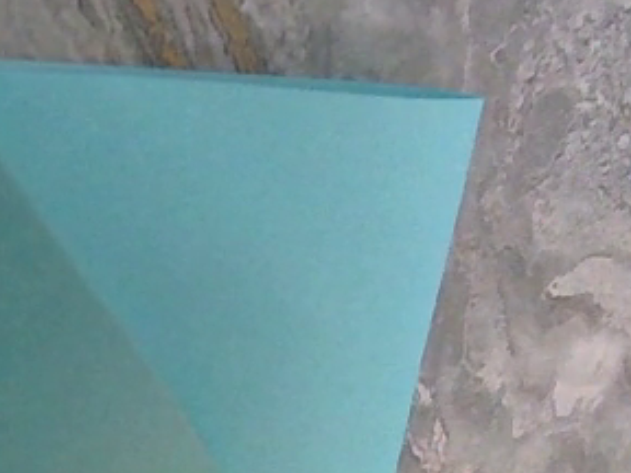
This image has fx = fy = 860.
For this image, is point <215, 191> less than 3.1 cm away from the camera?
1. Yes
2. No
2
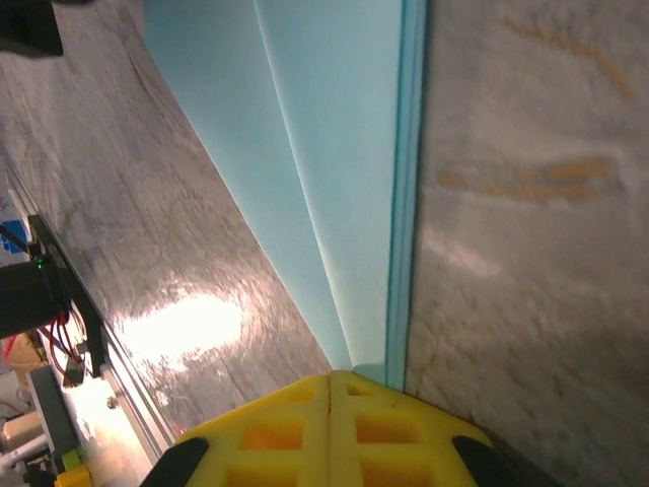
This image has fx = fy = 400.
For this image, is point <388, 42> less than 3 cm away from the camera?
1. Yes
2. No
2
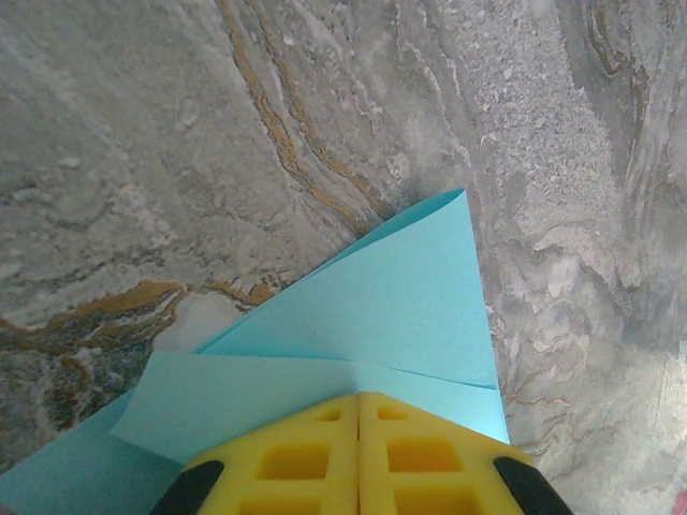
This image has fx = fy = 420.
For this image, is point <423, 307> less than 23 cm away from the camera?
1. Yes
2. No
1
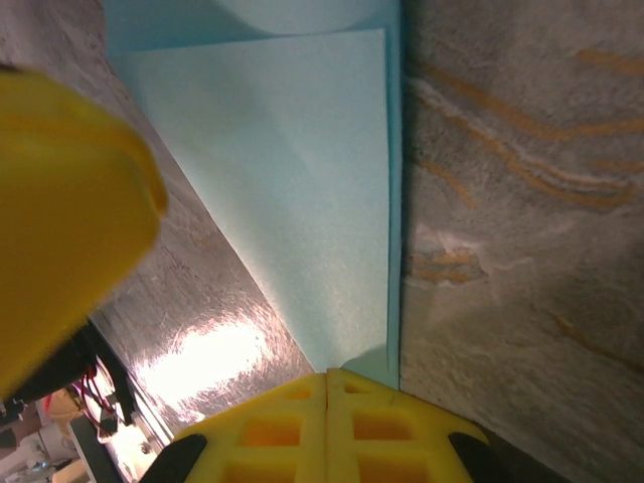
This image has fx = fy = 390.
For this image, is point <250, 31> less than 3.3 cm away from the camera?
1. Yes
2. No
2
